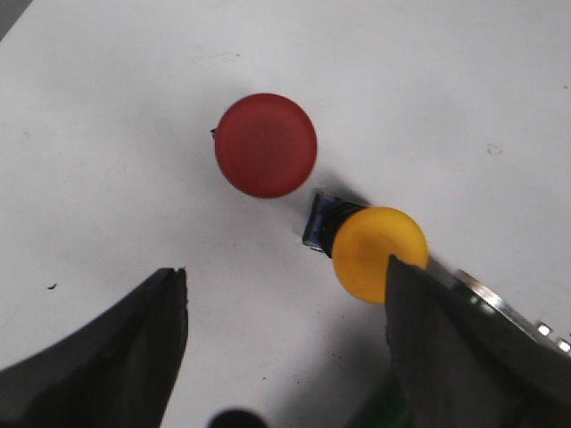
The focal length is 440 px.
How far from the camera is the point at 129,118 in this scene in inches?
8.91

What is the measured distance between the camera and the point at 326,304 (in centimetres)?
25.1

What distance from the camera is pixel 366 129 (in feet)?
0.800

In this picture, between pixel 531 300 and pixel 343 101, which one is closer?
pixel 343 101

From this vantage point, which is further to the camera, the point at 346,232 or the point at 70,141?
the point at 70,141

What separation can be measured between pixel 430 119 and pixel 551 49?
0.083 meters

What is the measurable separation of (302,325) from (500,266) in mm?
123

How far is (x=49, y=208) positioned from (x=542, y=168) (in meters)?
0.275

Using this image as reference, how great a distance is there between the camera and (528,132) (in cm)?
25.7

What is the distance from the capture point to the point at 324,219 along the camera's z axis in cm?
21.6

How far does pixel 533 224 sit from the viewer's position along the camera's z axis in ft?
0.862

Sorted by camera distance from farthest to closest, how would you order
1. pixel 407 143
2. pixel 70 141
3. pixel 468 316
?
pixel 407 143 → pixel 70 141 → pixel 468 316

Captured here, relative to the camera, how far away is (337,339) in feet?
0.832

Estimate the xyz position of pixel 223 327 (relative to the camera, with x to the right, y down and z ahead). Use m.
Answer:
(-0.035, 0.074, 0.244)

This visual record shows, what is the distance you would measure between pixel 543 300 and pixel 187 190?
222mm

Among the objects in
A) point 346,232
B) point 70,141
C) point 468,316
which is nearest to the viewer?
point 468,316

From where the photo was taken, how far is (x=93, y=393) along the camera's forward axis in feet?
0.218

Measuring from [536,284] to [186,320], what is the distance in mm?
231

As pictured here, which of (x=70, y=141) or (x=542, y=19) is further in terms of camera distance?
(x=542, y=19)

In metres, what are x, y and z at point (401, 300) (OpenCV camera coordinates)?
(0.030, 0.027, 0.113)

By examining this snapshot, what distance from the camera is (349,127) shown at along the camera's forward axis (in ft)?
0.795

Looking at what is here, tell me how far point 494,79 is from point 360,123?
0.269 ft

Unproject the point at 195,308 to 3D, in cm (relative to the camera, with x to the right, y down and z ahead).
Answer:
(-5.0, 6.3, 24.1)
